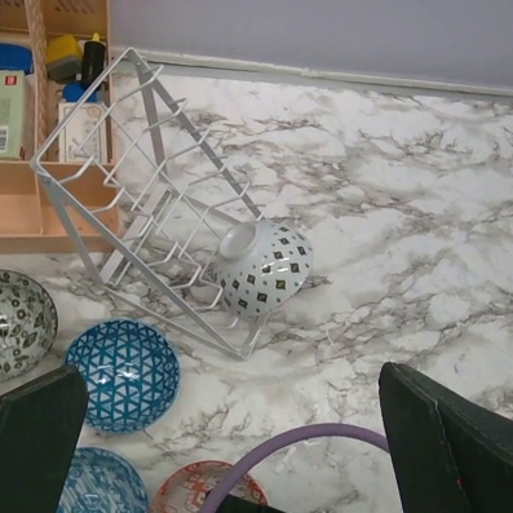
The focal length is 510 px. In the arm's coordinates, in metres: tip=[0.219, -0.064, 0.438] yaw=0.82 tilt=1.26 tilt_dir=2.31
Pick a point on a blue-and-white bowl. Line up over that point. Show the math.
Blue-and-white bowl: at (127, 361)
Going straight down, the gripper lands at: (155, 473)
Gap right in the image ≈ -0.039 m
Gap up in the image ≈ 0.115 m
Image right, in the arm's axes = (cos(yaw), sin(yaw)) = (cos(0.82), sin(0.82)) = (0.682, 0.731)
Image up, in the arm's axes = (-sin(yaw), cos(yaw)) = (-0.731, 0.682)
Move = gap right · image right + gap up · image up = -0.039 · (0.682, 0.731) + 0.115 · (-0.731, 0.682) = (-0.111, 0.050) m
Target = tip + move = (0.219, -0.064) + (-0.111, 0.050) = (0.108, -0.014) m
Distance to move = √((-0.111)² + 0.050²) = 0.122 m
Lined up already (within 0.02 m)? 0.122 ≥ 0.02, so no
